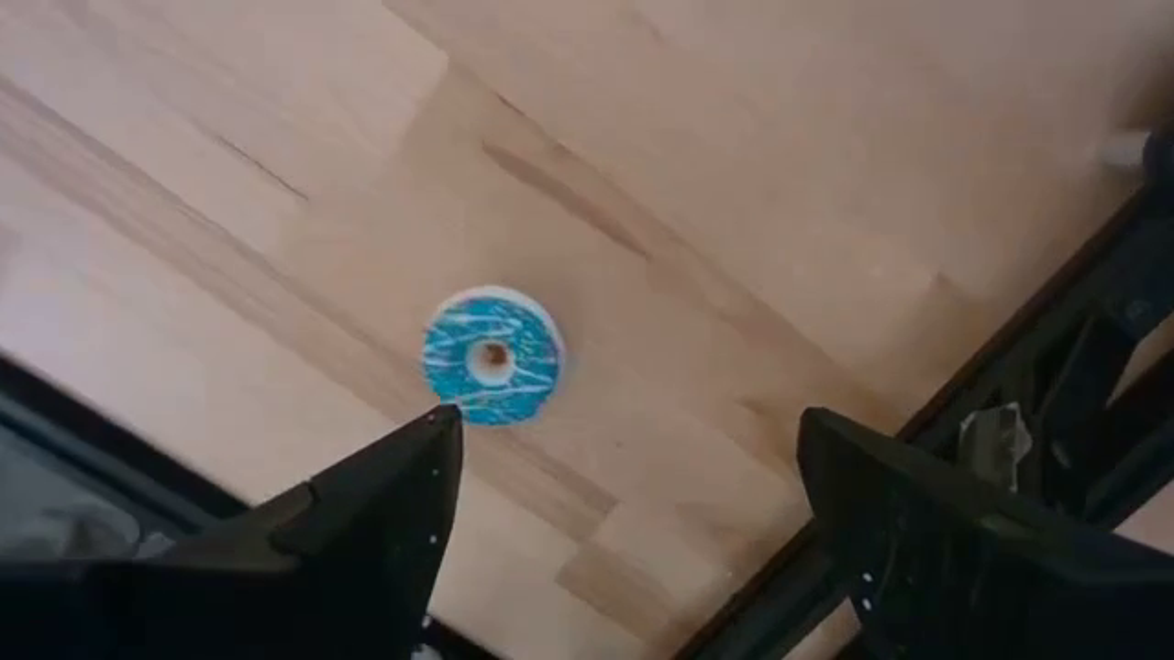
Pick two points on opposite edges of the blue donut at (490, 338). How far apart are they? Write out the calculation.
Real size ~ 4.5 cm
Edges: (437, 313), (548, 396)
Apparent size = sqrt((548 - 437)**2 + (396 - 313)**2) = 139 px
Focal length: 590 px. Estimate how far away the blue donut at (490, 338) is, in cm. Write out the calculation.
Depth = focal length * real size / apparent size = 590 * 4.5 / 139 = 19.1 cm
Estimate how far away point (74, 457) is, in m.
0.229
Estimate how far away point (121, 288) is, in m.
0.213
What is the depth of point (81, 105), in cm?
19.5
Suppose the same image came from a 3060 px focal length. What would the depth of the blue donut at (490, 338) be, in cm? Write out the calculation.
Depth = focal length * real size / apparent size = 3060 * 4.5 / 139 = 99.1 cm
